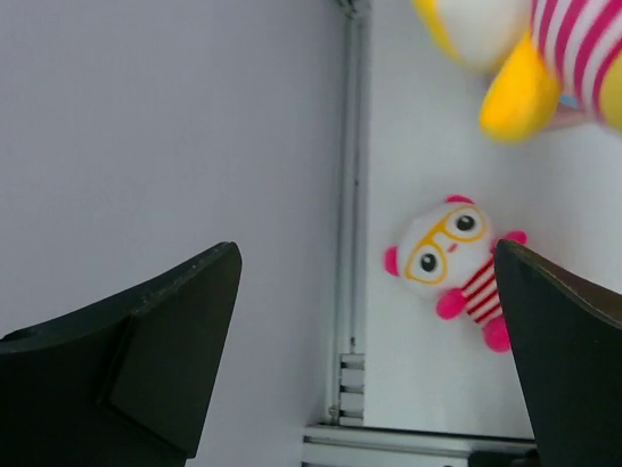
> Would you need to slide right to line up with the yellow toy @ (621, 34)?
Yep
